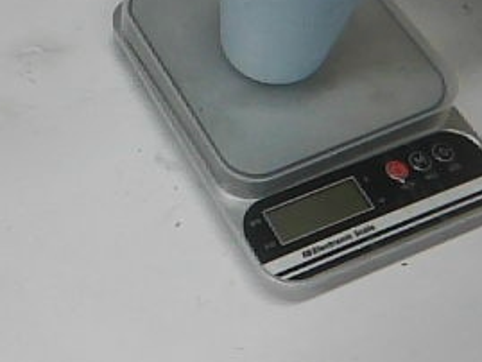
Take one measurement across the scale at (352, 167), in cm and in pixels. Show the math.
Actual span ≈ 14.6 cm
Edges: (197, 170), (420, 36)
Span in the image = √((420 - 197)² + (170 - 36)²) = 260 px
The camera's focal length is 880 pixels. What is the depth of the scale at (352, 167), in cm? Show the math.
Distance = focal length · actual span / span in the image = 880 · 14.6 / 260 = 49.4 cm
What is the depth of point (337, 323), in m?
0.43
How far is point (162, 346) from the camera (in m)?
0.42
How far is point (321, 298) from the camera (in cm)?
43.8
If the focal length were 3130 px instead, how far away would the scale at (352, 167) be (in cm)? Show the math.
Distance = focal length · actual span / span in the image = 3130 · 14.6 / 260 = 175.8 cm
